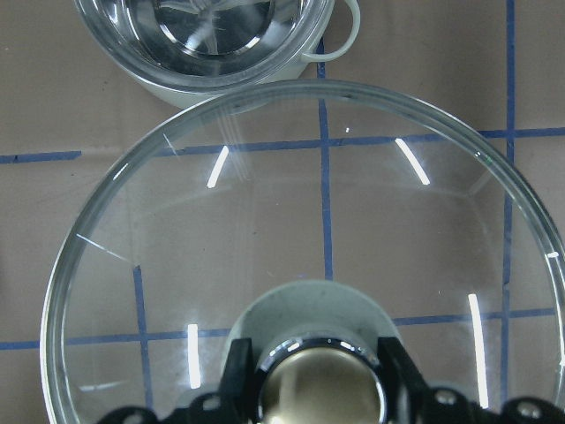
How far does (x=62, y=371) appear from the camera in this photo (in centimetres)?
18.2

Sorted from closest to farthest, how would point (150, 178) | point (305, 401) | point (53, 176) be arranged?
point (305, 401) < point (150, 178) < point (53, 176)

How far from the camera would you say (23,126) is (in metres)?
0.493

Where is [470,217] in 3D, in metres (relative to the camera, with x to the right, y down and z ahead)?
(0.235, 0.011, 0.526)

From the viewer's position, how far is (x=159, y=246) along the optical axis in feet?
1.578

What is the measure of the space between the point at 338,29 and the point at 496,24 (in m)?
0.196

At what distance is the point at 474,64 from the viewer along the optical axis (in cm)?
50.5

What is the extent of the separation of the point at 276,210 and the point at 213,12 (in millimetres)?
239

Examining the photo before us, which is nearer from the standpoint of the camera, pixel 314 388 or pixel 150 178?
pixel 314 388

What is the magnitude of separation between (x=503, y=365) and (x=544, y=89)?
0.364m

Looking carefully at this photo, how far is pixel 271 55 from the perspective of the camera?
1.242 feet

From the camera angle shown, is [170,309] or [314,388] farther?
[170,309]

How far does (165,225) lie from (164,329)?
0.406ft

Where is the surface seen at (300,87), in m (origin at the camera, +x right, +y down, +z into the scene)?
(0.006, -0.056, 0.187)

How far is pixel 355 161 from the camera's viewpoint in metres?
0.505

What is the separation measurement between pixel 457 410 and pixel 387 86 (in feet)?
1.497

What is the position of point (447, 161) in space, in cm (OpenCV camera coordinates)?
(19.8, -6.0, 50.7)

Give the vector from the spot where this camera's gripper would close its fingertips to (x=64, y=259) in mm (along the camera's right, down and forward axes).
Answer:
(-111, -38, 23)

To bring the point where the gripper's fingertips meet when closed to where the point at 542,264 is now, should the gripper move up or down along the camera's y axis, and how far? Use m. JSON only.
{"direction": "up", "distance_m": 0.034}

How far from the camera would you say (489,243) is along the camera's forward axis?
1.738 feet

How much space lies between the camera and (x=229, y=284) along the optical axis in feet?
1.631

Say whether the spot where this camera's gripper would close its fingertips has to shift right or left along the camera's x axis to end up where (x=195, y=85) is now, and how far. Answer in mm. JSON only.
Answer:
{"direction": "left", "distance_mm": 95}

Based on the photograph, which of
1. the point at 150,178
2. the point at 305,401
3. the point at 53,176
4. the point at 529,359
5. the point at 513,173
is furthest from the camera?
the point at 529,359

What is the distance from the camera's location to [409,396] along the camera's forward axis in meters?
0.116

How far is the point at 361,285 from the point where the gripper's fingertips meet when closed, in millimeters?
382

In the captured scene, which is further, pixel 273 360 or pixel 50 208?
pixel 50 208

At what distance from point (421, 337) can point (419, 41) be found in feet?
1.244
